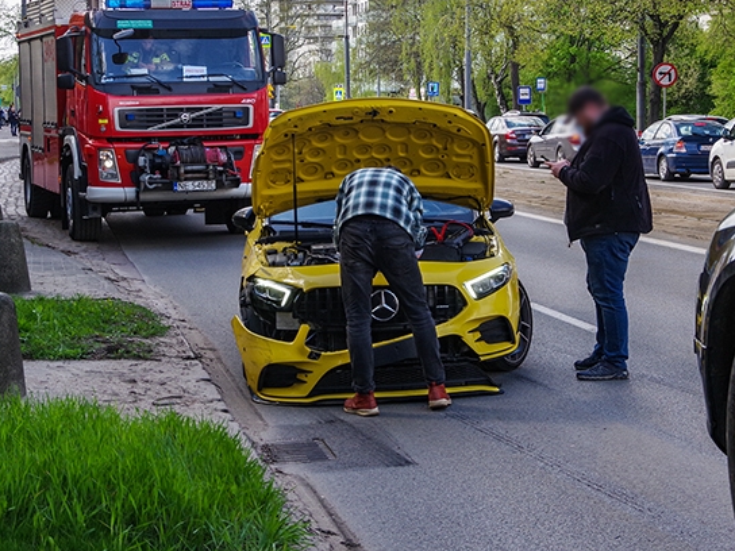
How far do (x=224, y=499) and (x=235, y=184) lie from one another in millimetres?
13599

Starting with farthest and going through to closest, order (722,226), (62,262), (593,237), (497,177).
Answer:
(497,177)
(62,262)
(593,237)
(722,226)

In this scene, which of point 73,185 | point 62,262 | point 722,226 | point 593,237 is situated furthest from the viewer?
point 73,185

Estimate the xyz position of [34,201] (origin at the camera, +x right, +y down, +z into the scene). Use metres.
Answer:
(-5.48, -1.22, 23.14)

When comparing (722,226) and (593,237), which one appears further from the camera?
(593,237)

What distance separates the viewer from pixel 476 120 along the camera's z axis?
9.02 metres

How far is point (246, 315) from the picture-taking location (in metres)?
8.64

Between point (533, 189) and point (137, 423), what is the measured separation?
24.3 meters

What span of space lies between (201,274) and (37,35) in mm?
8467

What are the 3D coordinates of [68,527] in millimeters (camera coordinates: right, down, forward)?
(-1034, 871, 4895)

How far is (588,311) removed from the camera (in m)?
12.0

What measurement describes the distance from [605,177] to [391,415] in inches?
79.7

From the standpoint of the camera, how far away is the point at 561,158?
794 cm

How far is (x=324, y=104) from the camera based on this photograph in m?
8.64

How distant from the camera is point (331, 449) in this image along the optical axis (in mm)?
7294

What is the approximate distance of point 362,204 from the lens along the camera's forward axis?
7821 millimetres

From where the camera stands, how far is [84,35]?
724 inches

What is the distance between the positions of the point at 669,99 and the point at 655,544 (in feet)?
163

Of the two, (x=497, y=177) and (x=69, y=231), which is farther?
(x=497, y=177)

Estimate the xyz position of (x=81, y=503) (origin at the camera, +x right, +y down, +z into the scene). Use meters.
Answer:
(-1.02, 0.81, 5.06)

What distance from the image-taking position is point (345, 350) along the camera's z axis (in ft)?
27.5

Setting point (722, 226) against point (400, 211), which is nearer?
point (722, 226)

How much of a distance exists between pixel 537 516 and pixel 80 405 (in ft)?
7.54
